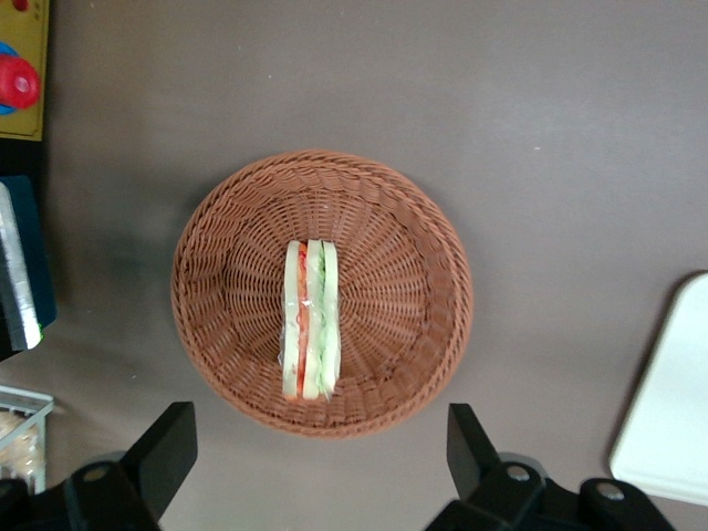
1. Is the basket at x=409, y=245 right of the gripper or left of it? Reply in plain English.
Pretty sure it's right.
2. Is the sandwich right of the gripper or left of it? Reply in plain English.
Pretty sure it's left.
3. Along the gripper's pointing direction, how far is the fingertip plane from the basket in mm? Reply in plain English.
Roughly 284 mm.
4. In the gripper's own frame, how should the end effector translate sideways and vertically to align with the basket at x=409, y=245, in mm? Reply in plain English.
The gripper should go 68 mm right and 33 mm up.
